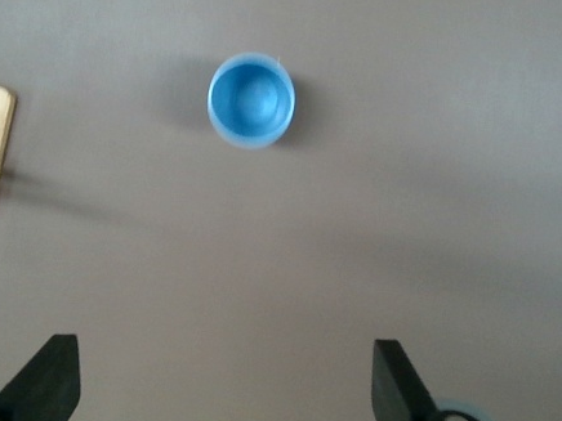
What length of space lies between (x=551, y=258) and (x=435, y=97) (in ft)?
0.77

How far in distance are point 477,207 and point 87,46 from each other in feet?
1.56

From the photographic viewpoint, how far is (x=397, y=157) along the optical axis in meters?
0.56

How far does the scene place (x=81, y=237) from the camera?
580 mm

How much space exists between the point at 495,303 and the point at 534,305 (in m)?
0.05

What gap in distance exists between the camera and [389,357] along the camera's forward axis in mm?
142

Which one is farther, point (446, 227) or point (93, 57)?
point (446, 227)

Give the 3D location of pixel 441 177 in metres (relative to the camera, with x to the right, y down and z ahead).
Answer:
(0.181, -0.039, 0.571)

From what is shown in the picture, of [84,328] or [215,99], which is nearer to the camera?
[215,99]

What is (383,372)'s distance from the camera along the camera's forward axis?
0.468 ft

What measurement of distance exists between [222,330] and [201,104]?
0.883ft

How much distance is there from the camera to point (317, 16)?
529mm

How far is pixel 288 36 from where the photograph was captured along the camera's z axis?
53.3cm

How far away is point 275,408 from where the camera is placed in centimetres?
63.3

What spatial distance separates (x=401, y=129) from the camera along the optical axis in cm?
55.8

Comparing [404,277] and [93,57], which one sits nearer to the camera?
[93,57]

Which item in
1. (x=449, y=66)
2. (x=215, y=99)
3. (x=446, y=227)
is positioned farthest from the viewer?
(x=446, y=227)

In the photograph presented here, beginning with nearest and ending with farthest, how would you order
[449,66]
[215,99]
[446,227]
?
[215,99] → [449,66] → [446,227]

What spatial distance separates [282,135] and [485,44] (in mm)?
240

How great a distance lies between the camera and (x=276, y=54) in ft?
1.76

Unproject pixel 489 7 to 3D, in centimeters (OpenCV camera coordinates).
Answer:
(22.3, -21.9, 53.0)

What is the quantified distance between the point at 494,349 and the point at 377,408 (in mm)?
523

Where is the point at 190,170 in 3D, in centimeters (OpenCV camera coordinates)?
(-10.4, -4.6, 56.5)
